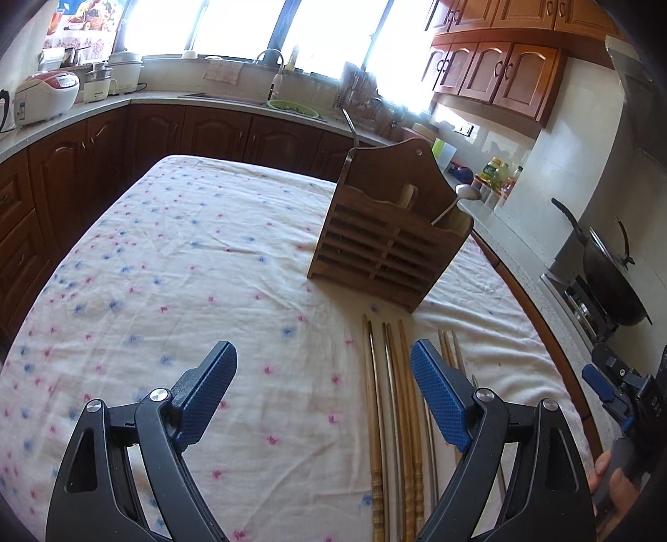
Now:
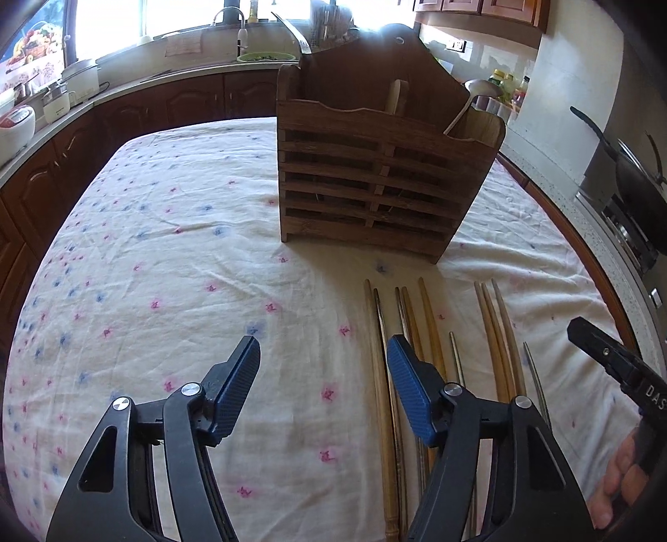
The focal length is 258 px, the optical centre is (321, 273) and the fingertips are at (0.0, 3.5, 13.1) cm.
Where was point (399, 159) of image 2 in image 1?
[401, 237]
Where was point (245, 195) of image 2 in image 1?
[280, 237]
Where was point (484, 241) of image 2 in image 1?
[450, 304]
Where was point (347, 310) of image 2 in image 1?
[351, 330]
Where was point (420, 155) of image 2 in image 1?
[414, 236]
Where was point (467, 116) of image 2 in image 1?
[450, 213]
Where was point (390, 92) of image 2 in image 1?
[404, 190]
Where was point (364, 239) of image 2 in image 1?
[365, 287]
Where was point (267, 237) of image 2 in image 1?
[297, 272]
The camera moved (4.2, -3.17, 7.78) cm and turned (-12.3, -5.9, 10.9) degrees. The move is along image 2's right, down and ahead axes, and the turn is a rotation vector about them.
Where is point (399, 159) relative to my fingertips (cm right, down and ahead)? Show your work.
In image 1: (401, 237)
Lens distortion: too large to triangulate
Estimated depth ≈ 14.6 cm
Right of the camera ≈ 5.0 cm
Down from the camera ≈ -7.2 cm
Offset = (right, down, depth) - fingertips = (5.0, -7.2, 14.6) - (0.0, 3.5, 13.1) = (5.0, -10.7, 1.5) cm
Would the fingertips close on that exact spot? no
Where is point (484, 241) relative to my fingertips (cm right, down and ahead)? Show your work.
In image 1: (450, 304)
Lens distortion: too large to triangulate
Estimated depth ≈ 24.4 cm
Right of the camera ≈ 18.2 cm
Down from the camera ≈ -3.6 cm
Offset = (right, down, depth) - fingertips = (18.2, -3.6, 24.4) - (0.0, 3.5, 13.1) = (18.2, -7.1, 11.3) cm
Would the fingertips close on that exact spot? no
